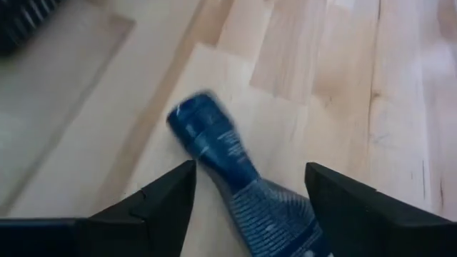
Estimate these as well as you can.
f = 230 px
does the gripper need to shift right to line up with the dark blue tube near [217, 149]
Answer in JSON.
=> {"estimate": false}
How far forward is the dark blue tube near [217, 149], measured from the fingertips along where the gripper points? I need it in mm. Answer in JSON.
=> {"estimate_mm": 5}
